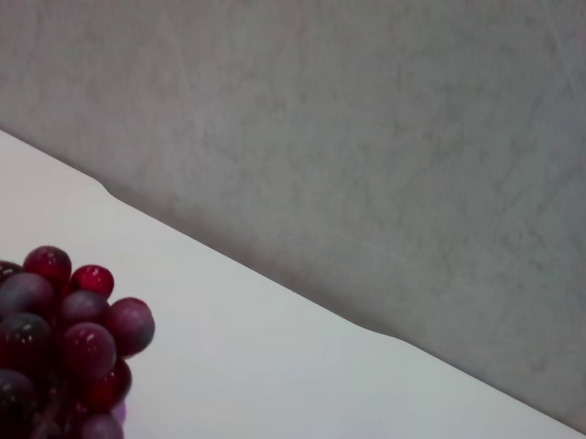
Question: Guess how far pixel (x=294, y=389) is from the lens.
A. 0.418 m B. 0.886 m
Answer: A. 0.418 m

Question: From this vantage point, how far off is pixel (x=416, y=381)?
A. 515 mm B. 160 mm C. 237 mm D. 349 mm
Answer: A. 515 mm

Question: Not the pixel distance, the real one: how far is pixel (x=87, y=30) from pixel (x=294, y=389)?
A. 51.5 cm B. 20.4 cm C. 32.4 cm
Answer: A. 51.5 cm

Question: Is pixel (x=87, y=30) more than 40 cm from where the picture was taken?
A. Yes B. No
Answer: A. Yes

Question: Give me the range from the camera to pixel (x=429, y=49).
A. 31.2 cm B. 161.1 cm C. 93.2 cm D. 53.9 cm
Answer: D. 53.9 cm

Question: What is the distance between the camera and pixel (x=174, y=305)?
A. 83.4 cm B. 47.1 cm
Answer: B. 47.1 cm

